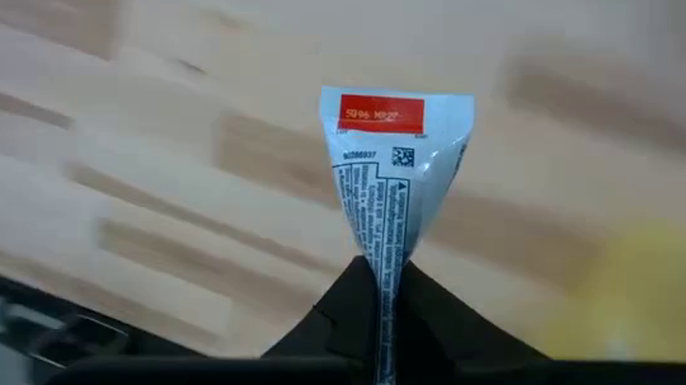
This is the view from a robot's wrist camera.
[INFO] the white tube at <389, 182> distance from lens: 3 in
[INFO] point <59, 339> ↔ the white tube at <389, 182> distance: 12 in
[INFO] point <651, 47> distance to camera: 8 in
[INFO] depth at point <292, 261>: 11 in
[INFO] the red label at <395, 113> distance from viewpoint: 4 in
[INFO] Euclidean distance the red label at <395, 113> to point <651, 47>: 7 in
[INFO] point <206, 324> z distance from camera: 12 in
